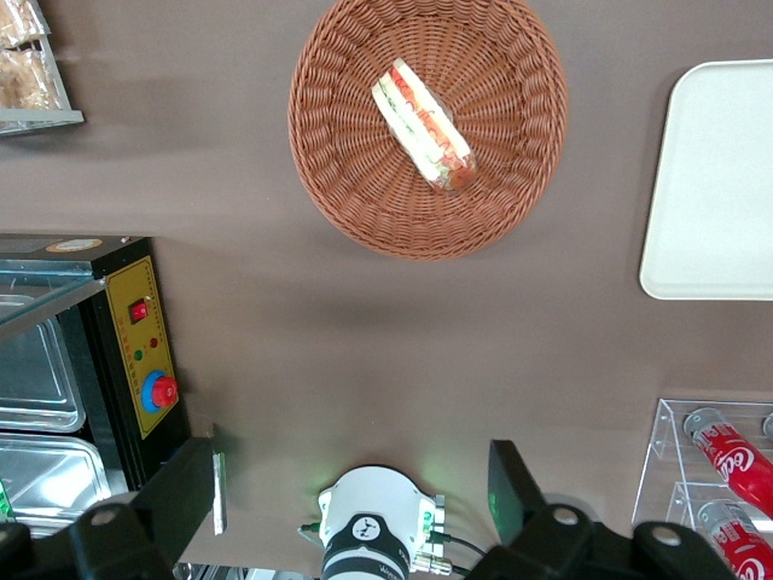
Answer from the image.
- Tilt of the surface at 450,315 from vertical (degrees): 90°
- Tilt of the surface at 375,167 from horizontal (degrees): 1°
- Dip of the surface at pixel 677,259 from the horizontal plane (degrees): 1°
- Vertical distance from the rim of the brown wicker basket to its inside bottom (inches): 2 inches
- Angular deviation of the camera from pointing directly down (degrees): 22°
